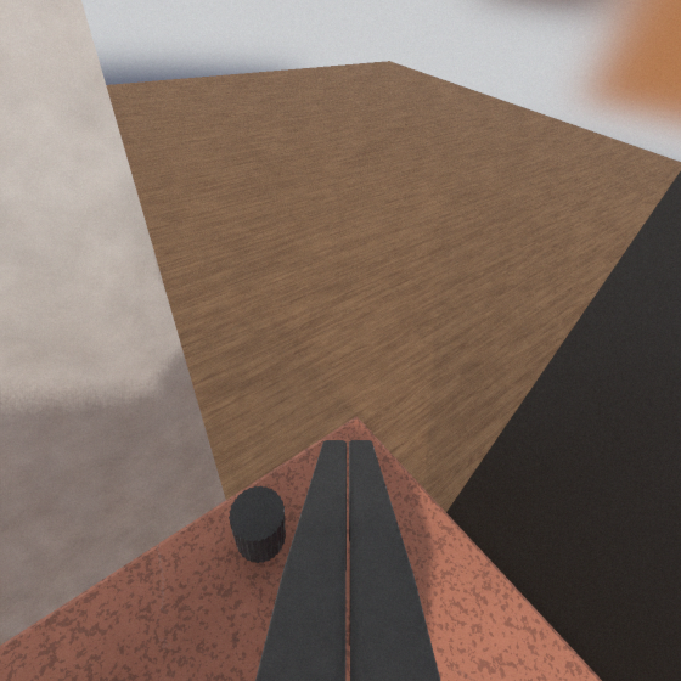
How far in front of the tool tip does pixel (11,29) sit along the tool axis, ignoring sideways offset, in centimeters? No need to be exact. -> ~22 centimeters
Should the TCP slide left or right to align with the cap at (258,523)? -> left
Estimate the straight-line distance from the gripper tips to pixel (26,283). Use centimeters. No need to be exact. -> ~40 centimeters
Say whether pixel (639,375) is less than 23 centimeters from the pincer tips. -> no
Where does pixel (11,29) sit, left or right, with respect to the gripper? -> left
